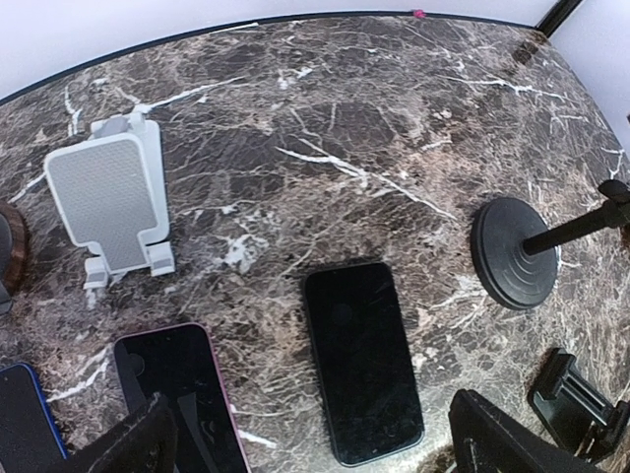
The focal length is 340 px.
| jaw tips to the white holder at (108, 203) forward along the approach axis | 4.5 inches |
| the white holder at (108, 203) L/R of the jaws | left |
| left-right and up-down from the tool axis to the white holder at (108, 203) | 5.0 inches to the left / 1.2 inches up |
